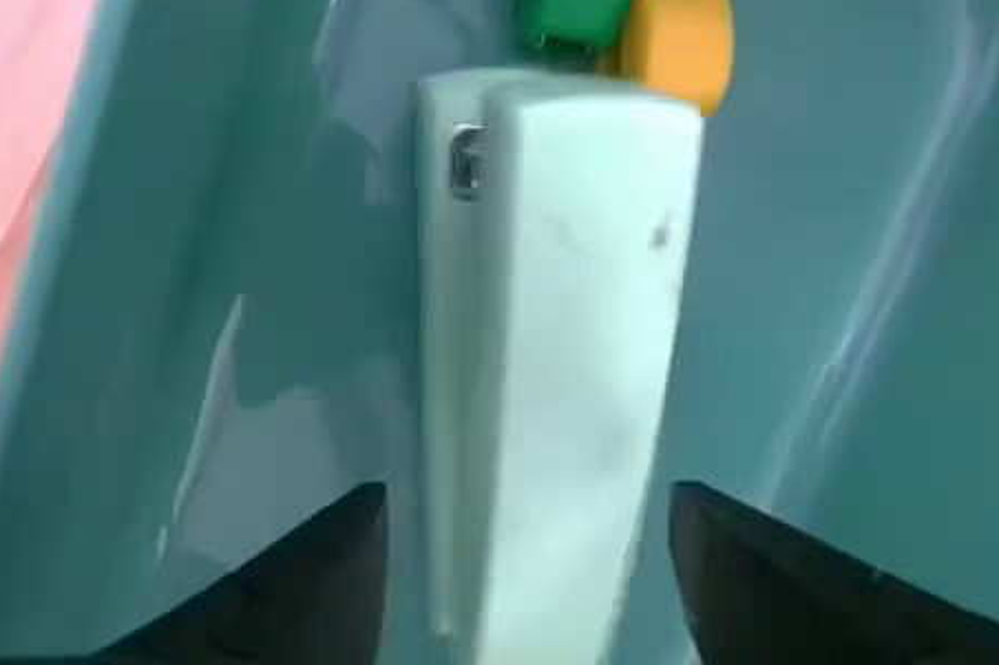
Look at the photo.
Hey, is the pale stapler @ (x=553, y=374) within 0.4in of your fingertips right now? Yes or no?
No.
